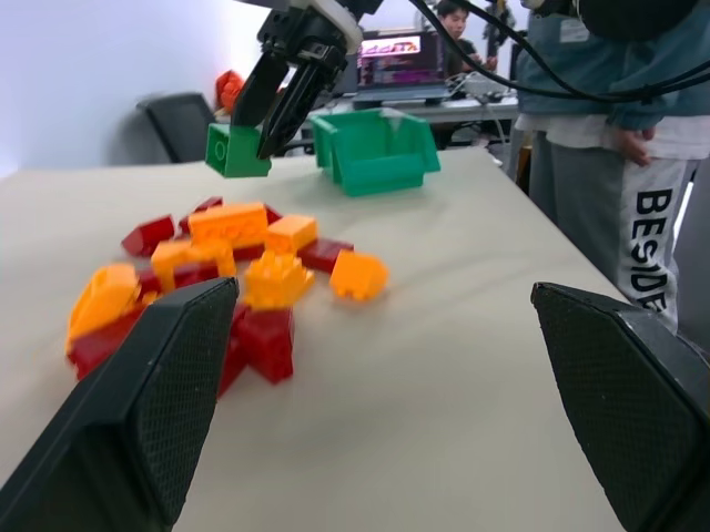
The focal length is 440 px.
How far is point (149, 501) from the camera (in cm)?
6.2
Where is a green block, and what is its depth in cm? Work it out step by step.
Location: (233, 144)
Opposite edges: (238, 126), (238, 176)
Size in pixels = 176 - 126 = 50 px
True size ≈ 3.8 cm
Depth = focal length × true size / size in pixels = 440 × 3.8 / 50 = 33.4 cm
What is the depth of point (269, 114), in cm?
31.0
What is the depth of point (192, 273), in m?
0.29
